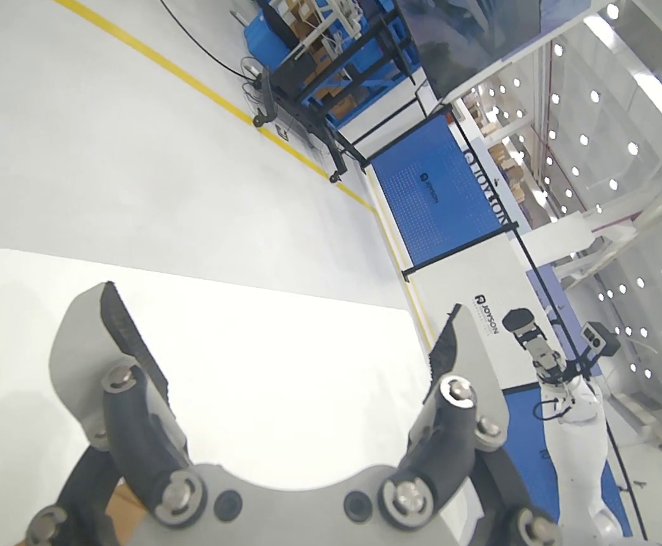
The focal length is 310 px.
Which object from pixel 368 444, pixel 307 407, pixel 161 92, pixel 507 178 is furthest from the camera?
pixel 507 178

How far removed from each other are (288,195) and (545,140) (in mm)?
5176

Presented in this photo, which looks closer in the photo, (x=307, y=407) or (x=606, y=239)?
(x=307, y=407)

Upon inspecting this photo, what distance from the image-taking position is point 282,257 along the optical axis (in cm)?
166.6

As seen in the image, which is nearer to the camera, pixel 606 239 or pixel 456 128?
pixel 456 128

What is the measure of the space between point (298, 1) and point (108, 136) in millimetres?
2919

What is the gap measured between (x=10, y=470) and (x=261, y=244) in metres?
1.438

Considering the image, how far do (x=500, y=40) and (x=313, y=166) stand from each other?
1.614m

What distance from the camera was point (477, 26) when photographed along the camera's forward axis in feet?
7.071

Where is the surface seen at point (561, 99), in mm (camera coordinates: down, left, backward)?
(-2485, -3306, -4610)

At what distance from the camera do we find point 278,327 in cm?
42.5

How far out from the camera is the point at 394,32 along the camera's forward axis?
2.183 meters

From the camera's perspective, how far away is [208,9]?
7.318 ft

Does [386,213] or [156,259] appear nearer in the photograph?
[156,259]

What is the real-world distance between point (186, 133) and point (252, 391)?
147.7 cm

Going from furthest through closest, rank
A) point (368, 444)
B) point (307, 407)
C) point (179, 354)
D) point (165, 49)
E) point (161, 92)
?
point (165, 49) > point (161, 92) > point (368, 444) > point (307, 407) > point (179, 354)

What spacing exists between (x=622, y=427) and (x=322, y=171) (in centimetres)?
566.9

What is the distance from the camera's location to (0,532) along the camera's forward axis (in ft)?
0.404

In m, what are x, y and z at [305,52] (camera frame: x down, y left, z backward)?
(-1.612, 0.184, -2.256)

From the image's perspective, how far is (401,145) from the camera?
3.880m

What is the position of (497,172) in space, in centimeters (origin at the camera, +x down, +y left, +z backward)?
(-125.2, -207.5, -404.6)

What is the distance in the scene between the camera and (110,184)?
95.8 centimetres

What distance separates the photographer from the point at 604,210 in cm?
460.2
